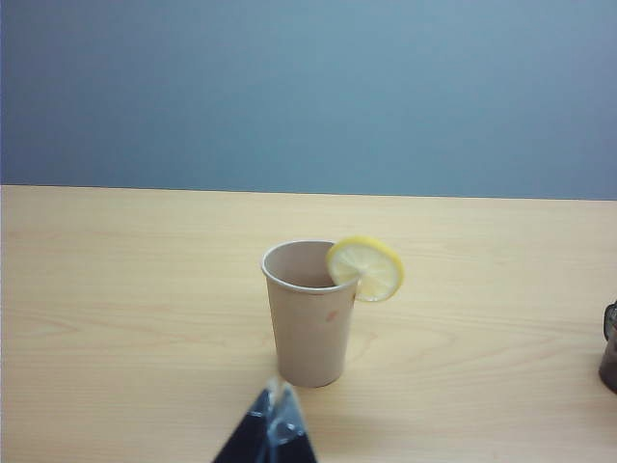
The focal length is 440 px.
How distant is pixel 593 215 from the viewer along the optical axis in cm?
66.2

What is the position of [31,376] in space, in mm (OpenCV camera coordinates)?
(-220, 111, 339)

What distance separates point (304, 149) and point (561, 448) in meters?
0.535

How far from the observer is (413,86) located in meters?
0.660

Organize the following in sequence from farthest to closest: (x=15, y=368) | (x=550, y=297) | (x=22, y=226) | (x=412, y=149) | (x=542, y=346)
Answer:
(x=412, y=149) > (x=22, y=226) > (x=550, y=297) > (x=542, y=346) > (x=15, y=368)

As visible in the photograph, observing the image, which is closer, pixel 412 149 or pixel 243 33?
pixel 243 33

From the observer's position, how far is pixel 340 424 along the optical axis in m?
0.300

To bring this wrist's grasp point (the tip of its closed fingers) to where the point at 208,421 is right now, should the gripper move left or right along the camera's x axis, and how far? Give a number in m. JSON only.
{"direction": "left", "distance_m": 0.065}

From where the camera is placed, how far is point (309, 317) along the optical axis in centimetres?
29.6

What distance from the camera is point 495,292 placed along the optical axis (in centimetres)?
45.8

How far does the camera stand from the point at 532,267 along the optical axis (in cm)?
51.1

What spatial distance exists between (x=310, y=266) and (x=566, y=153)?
0.545m

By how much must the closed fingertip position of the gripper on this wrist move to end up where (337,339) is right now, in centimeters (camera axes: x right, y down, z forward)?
(2.4, 3.9, 22.0)

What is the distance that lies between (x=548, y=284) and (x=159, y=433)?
1.336 feet

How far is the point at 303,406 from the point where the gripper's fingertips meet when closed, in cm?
23.7

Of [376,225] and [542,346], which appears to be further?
[376,225]

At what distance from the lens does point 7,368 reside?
34.5cm

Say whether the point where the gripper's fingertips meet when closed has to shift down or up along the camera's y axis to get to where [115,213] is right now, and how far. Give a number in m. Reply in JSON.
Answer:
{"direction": "up", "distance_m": 0.066}

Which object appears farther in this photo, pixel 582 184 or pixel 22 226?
pixel 582 184

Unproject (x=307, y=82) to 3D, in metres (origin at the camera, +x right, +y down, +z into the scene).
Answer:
(-0.015, -0.227, 0.664)

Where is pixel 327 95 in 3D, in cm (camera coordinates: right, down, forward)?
(1.6, -21.1, 67.0)

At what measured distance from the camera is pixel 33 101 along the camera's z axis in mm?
693

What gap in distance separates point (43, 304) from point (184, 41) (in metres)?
0.419

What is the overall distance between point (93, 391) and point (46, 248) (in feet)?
0.942

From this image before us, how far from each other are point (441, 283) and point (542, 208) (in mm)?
315

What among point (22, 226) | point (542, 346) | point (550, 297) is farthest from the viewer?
point (22, 226)

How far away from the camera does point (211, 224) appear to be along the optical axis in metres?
0.613
